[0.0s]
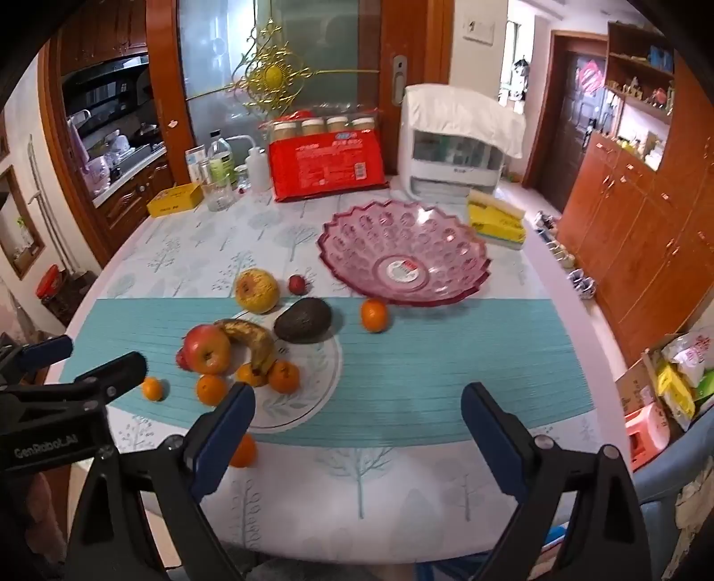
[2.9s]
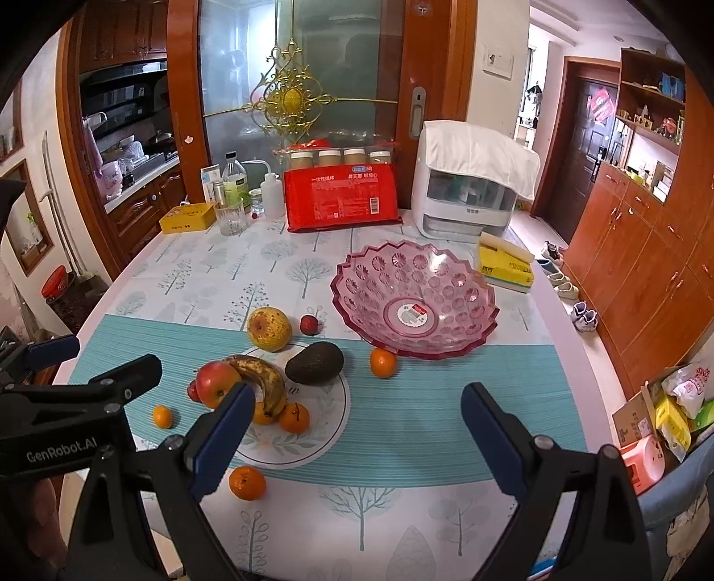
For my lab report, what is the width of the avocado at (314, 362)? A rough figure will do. ~8 cm
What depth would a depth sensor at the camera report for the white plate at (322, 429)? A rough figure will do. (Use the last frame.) ~33 cm
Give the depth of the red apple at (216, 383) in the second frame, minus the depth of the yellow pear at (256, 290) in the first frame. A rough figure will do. -6 cm
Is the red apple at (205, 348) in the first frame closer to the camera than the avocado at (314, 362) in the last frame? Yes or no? yes
